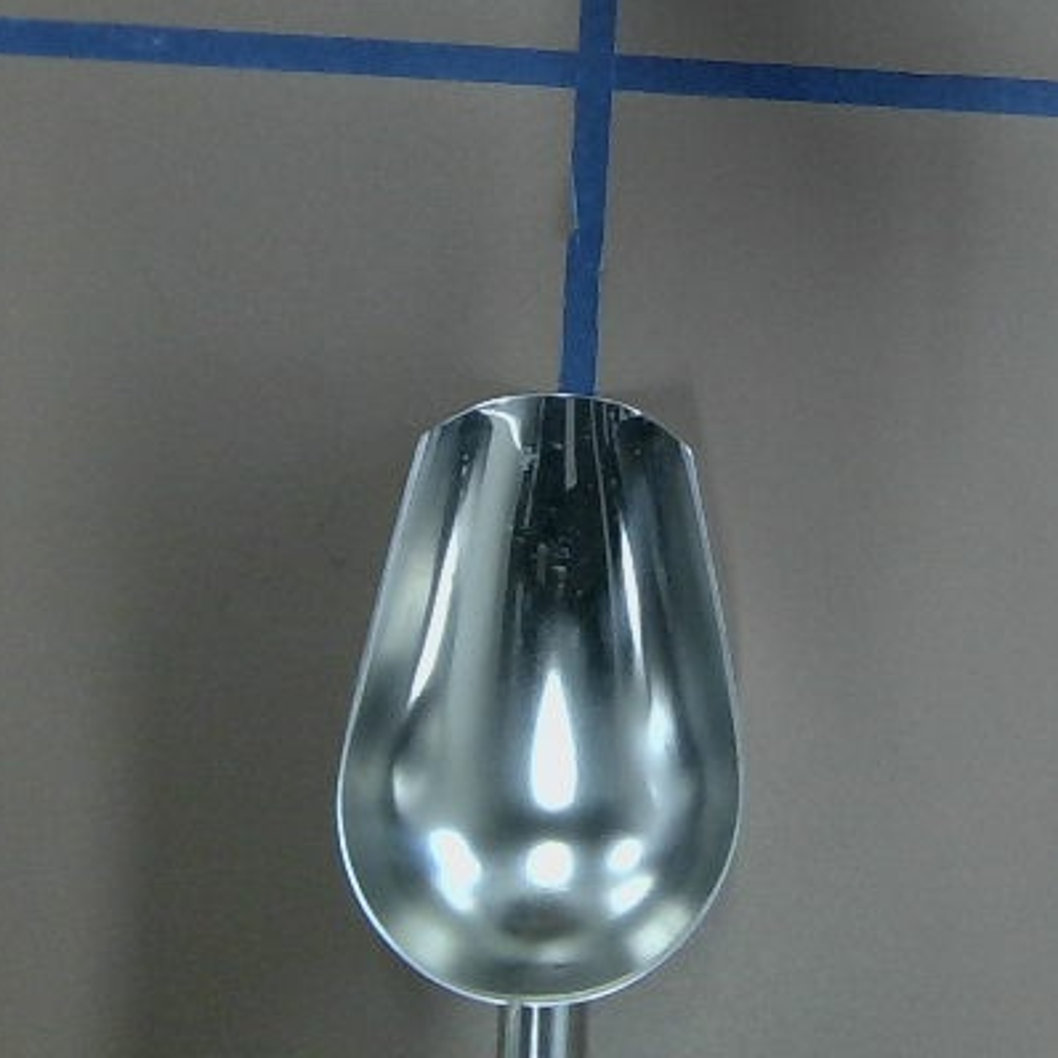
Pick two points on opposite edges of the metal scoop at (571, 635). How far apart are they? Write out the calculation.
Real size ~ 14.8 cm
Opposite edges: (496, 999), (620, 406)
Apparent size = sqrt((620 - 496)**2 + (999 - 406)**2) = 606 px
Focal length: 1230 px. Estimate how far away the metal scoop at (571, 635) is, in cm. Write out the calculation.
Distance from the camera = focal length * real size / apparent size = 1230 * 14.8 / 606 = 30.0 cm
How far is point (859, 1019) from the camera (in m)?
0.336
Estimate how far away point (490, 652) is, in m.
0.308
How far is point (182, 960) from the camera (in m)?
0.329
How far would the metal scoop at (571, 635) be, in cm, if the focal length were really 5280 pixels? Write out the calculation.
Distance from the camera = focal length * real size / apparent size = 5280 * 14.8 / 606 = 129.0 cm
